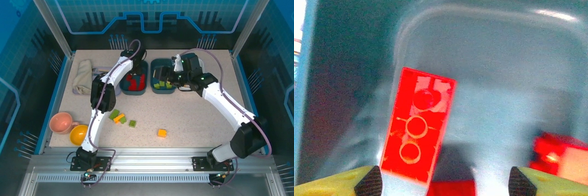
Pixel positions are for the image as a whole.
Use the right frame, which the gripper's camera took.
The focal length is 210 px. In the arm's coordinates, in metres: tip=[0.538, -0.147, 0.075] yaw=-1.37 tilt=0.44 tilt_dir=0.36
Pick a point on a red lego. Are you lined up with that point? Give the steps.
Red lego: at (417, 124)
Where the gripper would land: (451, 147)
Offset right in the picture ≈ -0.018 m
Offset up in the picture ≈ 0.019 m
Picture right, in the arm's axes = (cos(yaw), sin(yaw)) = (cos(-1.37), sin(-1.37)) = (0.199, -0.980)
Picture up, in the arm's axes = (-sin(yaw), cos(yaw)) = (0.980, 0.199)
Move = offset right · picture right + offset up · picture up = -0.018 · (0.199, -0.980) + 0.019 · (0.980, 0.199) = (0.015, 0.021) m
Goal = tip + move = (0.538, -0.147) + (0.015, 0.021) = (0.553, -0.126) m
Length of the move = √(0.015² + 0.021²) = 0.026 m
Lined up (within 0.02 m)? 0.026 ≥ 0.02, so no
